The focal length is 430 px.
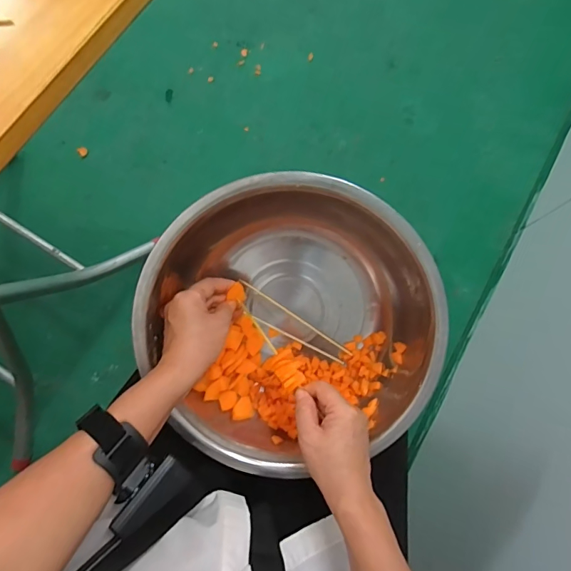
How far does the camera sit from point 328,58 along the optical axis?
118.2 centimetres

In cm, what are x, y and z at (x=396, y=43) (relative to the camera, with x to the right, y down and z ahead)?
(31.1, -67.7, 121.3)

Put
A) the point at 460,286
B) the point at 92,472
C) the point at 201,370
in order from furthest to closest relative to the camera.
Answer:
1. the point at 460,286
2. the point at 201,370
3. the point at 92,472

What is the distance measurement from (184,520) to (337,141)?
38.33 inches

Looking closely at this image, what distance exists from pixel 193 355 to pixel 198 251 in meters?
0.105

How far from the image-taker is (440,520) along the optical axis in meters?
0.663

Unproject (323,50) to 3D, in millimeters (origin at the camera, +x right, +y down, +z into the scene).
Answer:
(103, -645, 1187)

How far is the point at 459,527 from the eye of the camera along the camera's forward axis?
2.029ft

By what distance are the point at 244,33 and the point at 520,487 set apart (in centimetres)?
121.6

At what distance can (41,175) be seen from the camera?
104.4 centimetres

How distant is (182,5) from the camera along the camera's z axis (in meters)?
1.174

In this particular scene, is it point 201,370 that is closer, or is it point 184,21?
point 201,370

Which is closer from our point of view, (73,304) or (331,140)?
(73,304)

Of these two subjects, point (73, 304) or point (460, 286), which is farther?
point (460, 286)

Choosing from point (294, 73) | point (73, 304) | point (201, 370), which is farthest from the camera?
point (294, 73)

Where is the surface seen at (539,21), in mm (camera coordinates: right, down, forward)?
(767, -797, 1320)

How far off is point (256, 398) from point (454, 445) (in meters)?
0.450

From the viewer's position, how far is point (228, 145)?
110.9 cm

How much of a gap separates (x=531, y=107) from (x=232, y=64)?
2.805ft

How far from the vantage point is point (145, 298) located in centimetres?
39.5

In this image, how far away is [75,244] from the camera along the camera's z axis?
3.426 ft

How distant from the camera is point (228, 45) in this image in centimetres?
117.3

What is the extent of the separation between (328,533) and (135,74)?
1148mm
